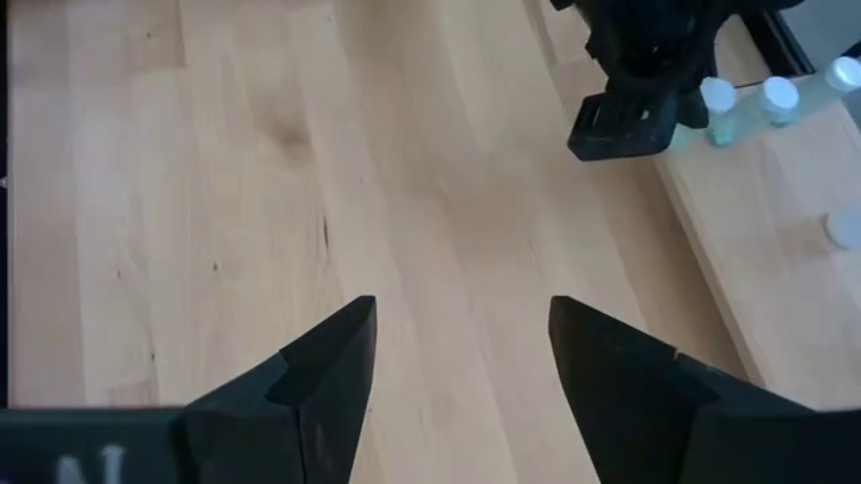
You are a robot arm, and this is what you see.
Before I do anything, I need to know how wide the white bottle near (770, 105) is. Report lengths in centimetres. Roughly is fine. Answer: 3
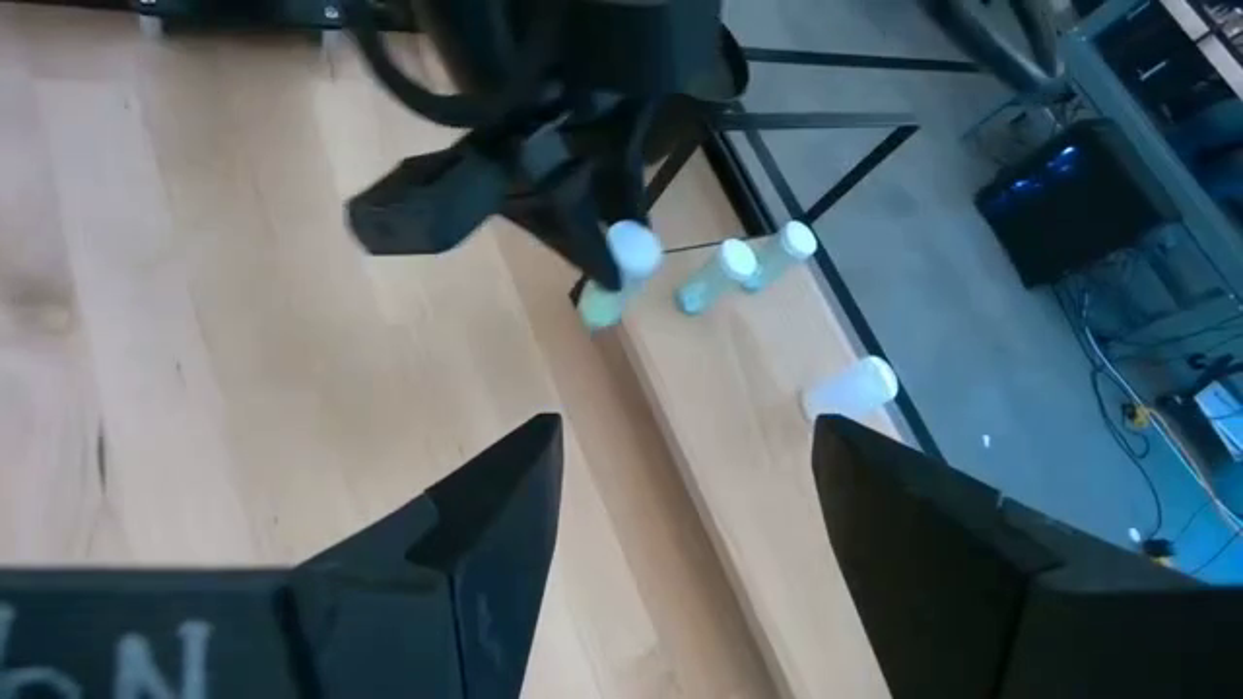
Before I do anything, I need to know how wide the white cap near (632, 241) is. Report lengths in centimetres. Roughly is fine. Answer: 2
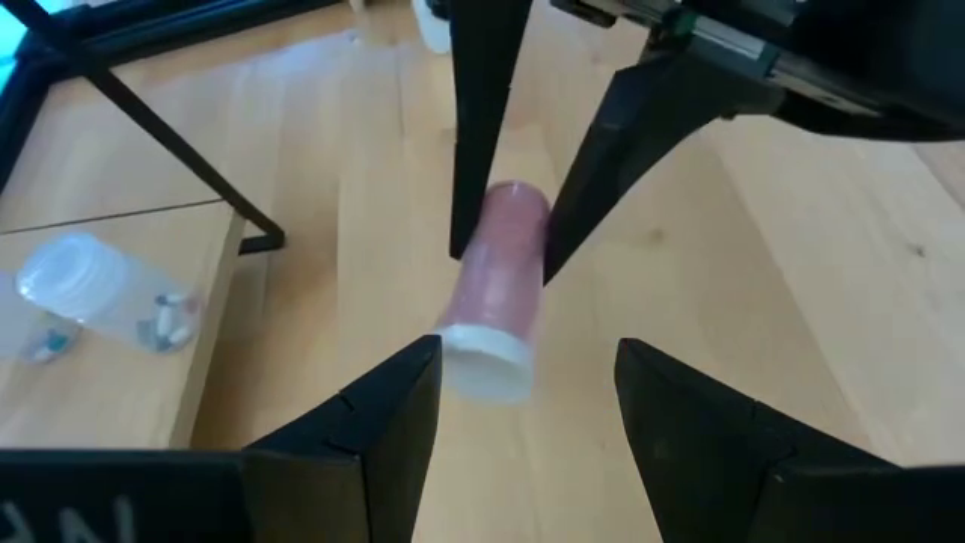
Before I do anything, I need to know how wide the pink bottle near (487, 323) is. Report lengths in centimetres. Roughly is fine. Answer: 2
